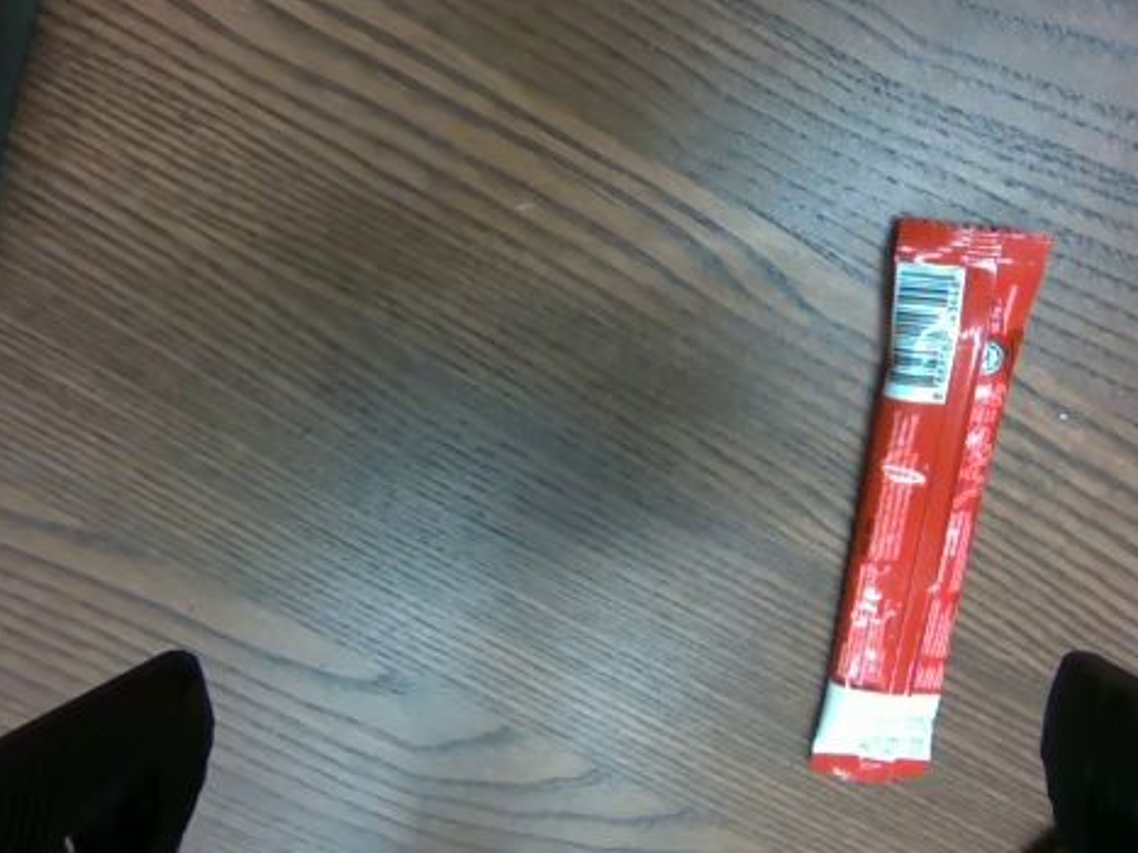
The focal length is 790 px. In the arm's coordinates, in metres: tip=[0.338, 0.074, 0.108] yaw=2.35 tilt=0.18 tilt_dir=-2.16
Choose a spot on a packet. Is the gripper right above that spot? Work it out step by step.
Packet: at (932, 503)
Where the gripper would land: (627, 424)
Offset right in the picture ≈ 0.078 m
Offset up in the picture ≈ -0.016 m
Picture right, in the arm's axes = (cos(yaw), sin(yaw)) = (cos(2.35), sin(2.35)) = (-0.703, 0.711)
Picture up, in the arm's axes = (-sin(yaw), cos(yaw)) = (-0.711, -0.703)
Move = offset right × picture right + offset up × picture up = 0.078 × (-0.703, 0.711) + (-0.016) × (-0.711, -0.703) = (-0.043, 0.067) m
New position = tip + move = (0.338, 0.074) + (-0.043, 0.067) = (0.295, 0.141) m
Distance to move = √((-0.043)² + 0.067²) = 0.080 m
Lined up (within 0.02 m)? 0.080 ≥ 0.02, so no
